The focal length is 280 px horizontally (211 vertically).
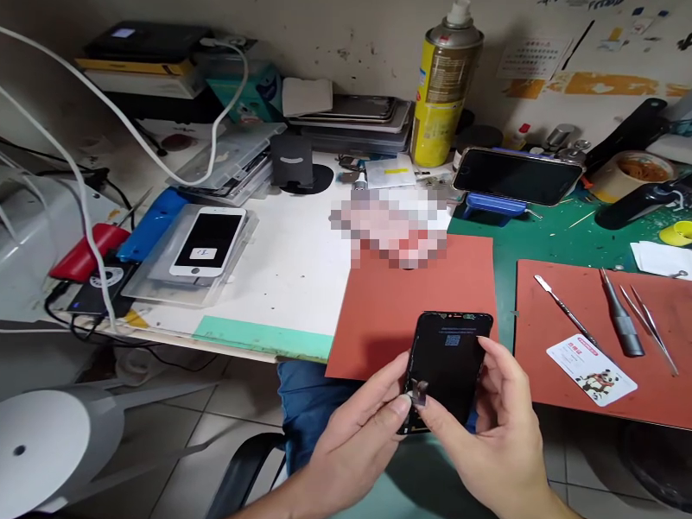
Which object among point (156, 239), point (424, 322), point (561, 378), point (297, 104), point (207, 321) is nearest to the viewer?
point (424, 322)

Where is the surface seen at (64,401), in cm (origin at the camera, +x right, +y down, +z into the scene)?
(-60.4, 41.0, 67.2)

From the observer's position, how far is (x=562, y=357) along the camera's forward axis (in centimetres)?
27.7

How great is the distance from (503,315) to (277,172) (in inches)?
15.89

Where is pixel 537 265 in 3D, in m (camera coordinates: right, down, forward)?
(0.257, 0.010, 0.338)

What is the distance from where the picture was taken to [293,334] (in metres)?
0.341

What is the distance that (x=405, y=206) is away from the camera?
39.6cm

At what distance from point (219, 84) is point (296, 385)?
665 mm

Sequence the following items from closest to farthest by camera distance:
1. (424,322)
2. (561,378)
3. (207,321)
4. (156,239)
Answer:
(424,322), (561,378), (207,321), (156,239)

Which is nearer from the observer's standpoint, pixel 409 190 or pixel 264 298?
pixel 264 298

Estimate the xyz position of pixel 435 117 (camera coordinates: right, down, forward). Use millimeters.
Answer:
(122, -253, 366)

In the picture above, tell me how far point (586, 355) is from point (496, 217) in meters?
0.251

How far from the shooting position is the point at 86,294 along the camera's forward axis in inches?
14.42

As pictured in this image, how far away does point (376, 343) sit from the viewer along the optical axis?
1.015 feet

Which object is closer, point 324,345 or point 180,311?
point 324,345

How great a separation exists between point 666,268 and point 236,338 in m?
0.562

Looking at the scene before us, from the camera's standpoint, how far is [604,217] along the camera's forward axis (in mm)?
362

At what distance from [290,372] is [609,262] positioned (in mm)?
578

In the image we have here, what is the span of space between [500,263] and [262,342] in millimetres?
331

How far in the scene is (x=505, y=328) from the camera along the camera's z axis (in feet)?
1.018

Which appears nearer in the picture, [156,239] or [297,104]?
[156,239]

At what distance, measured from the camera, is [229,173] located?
0.378 meters

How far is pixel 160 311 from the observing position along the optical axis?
0.383 meters
